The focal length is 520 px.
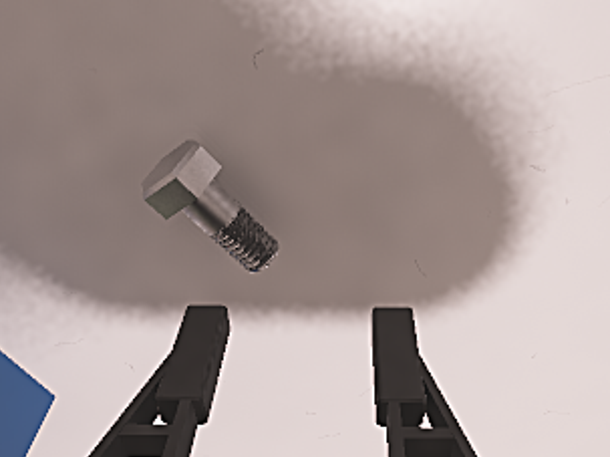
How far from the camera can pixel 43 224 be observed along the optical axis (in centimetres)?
13.1

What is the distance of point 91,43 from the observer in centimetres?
10.3

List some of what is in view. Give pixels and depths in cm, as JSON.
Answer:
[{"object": "bolt", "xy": [208, 204], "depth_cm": 11.0}]

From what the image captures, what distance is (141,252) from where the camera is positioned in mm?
135

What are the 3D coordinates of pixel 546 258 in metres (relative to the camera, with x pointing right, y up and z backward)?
(0.062, -0.008, -0.129)

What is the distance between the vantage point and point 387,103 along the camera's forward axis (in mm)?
107

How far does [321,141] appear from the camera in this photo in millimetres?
113

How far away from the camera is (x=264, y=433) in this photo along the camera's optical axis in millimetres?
183

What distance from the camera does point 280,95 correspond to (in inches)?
4.21

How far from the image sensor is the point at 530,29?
0.10 meters
